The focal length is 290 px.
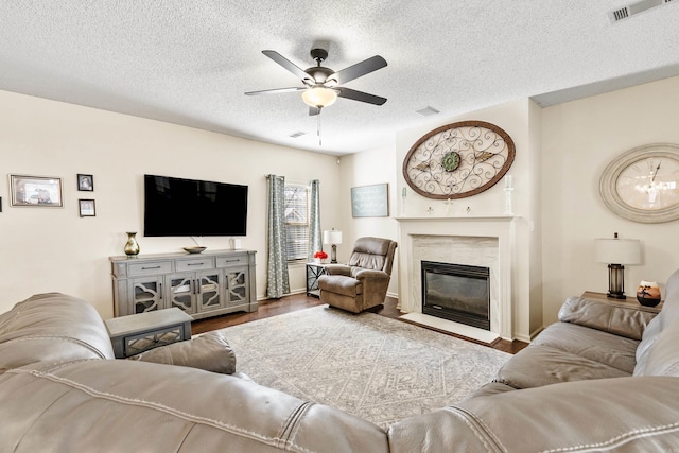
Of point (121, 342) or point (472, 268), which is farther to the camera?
point (472, 268)

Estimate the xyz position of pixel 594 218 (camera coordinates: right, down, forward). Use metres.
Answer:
(2.85, -0.09, 3.26)

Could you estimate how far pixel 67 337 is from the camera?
3.04 feet

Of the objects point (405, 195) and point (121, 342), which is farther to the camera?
point (405, 195)

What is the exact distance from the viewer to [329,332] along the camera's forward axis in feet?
11.5

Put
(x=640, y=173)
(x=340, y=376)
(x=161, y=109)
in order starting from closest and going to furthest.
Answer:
1. (x=340, y=376)
2. (x=640, y=173)
3. (x=161, y=109)

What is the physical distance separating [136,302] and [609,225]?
5.49m

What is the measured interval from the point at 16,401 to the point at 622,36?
3.64 m

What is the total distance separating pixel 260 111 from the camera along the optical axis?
3631mm

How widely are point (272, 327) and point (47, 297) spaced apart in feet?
8.32

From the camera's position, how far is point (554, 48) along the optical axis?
7.70ft

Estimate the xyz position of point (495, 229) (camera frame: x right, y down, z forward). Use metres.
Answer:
(1.84, 0.04, 3.42)

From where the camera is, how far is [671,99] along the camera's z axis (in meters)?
2.83

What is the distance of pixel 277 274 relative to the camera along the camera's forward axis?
5.14 metres

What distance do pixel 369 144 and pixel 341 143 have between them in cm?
53

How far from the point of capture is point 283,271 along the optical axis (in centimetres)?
527

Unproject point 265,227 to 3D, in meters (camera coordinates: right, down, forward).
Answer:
(-1.30, 0.02, 5.15)

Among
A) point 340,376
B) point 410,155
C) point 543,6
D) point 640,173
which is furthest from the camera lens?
point 410,155

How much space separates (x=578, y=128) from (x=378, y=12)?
9.37 feet

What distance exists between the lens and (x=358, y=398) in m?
2.19

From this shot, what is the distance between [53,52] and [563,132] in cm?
507

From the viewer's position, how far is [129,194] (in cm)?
383
